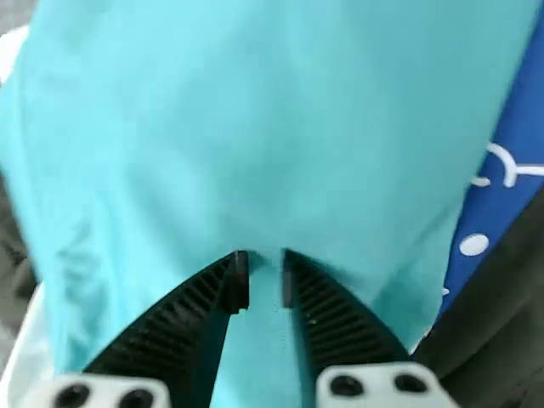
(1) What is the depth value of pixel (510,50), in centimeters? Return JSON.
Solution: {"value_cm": 11.4}
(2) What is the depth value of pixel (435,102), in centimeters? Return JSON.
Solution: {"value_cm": 11.8}
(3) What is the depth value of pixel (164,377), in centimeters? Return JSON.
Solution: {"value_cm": 8.0}
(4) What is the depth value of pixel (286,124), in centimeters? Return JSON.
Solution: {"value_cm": 12.8}
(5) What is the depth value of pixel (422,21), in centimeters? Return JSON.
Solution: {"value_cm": 11.3}
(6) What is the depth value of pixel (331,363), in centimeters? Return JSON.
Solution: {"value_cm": 8.1}
